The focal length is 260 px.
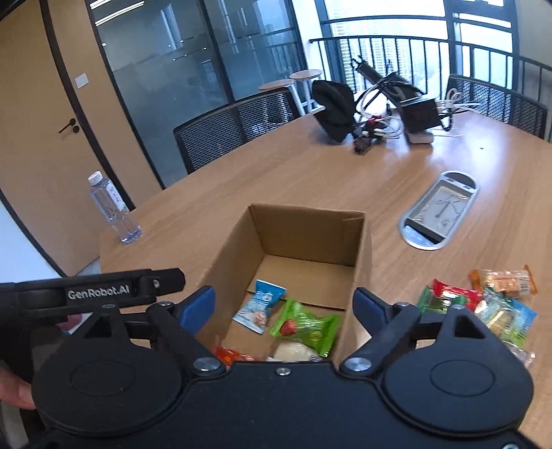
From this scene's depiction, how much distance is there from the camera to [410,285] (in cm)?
30.9

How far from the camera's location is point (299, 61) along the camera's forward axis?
2.114 m

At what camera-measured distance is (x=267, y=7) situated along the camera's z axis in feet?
5.420

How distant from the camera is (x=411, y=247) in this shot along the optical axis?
1.159ft

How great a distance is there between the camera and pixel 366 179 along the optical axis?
1.633ft

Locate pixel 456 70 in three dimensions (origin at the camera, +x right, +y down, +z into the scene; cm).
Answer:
(116.0, -104.9, 117.4)

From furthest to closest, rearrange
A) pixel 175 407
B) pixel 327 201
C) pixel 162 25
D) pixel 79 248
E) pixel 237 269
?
1. pixel 79 248
2. pixel 162 25
3. pixel 327 201
4. pixel 237 269
5. pixel 175 407

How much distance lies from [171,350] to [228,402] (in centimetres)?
2.7

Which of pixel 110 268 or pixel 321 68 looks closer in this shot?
pixel 110 268

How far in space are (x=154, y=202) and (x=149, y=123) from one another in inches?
54.73

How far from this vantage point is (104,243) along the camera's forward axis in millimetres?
556

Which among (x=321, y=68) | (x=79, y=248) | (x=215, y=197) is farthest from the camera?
(x=321, y=68)

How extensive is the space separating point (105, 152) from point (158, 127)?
45.0 centimetres

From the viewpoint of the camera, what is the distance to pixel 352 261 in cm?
33.9

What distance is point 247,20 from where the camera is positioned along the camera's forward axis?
1634mm

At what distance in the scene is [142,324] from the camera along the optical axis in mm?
77

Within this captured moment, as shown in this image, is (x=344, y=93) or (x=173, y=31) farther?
(x=173, y=31)

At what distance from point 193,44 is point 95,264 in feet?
6.374

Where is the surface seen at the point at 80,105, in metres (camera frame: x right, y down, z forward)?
(-1.398, -0.851, 1.222)

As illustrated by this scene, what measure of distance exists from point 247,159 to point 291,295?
45.4cm

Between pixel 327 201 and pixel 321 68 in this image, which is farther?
pixel 321 68

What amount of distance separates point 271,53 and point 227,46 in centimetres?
44.4

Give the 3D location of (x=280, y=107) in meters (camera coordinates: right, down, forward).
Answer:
(-0.008, -0.448, 0.886)
